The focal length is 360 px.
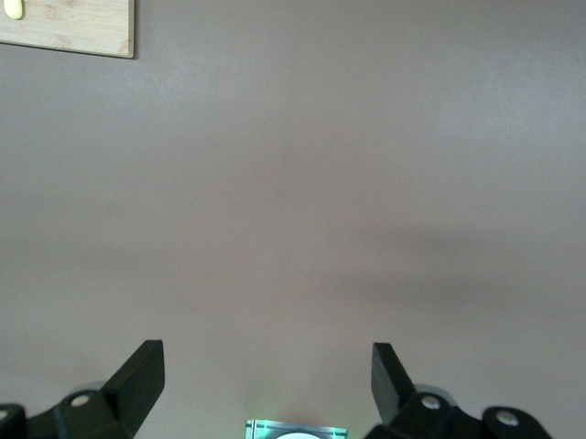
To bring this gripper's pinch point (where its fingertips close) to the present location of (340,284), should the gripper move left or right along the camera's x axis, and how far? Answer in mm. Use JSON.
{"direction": "right", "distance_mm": 87}

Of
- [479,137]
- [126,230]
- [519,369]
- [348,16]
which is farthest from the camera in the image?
[519,369]

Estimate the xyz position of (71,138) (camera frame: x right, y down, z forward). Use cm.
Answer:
(-35.4, -13.1, 55.7)

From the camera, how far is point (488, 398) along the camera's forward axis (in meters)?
0.648

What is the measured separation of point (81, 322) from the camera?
0.635 metres

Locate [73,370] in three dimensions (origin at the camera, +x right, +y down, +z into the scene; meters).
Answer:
(-0.416, 0.282, 0.659)

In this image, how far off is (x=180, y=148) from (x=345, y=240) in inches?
11.92

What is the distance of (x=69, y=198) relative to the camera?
1.904 feet

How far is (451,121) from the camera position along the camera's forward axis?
536mm

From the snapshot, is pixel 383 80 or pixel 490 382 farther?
pixel 490 382

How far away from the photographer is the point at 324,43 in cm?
51.4

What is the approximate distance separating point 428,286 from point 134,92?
567 millimetres

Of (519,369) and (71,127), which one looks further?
(519,369)

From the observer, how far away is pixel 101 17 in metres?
0.503

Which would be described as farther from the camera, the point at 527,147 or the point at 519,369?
the point at 519,369

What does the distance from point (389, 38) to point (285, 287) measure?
1.381ft

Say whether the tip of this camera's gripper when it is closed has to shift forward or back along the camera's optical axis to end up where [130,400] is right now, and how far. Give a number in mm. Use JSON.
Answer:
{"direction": "back", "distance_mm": 44}

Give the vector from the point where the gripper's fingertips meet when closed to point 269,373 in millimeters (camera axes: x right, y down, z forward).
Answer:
(-36, 222, 487)

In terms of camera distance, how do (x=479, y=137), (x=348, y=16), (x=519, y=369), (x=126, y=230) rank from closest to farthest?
(x=348, y=16)
(x=479, y=137)
(x=126, y=230)
(x=519, y=369)

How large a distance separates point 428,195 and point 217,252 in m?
0.358

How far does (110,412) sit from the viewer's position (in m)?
0.109

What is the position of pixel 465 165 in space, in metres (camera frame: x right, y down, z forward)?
(0.266, -0.088, 0.551)

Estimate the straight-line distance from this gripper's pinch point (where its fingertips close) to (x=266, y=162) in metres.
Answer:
0.424

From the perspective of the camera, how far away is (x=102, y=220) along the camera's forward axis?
588 millimetres

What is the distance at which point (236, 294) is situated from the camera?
61.4cm

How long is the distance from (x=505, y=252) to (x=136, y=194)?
0.615 m

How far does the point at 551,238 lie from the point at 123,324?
749 mm
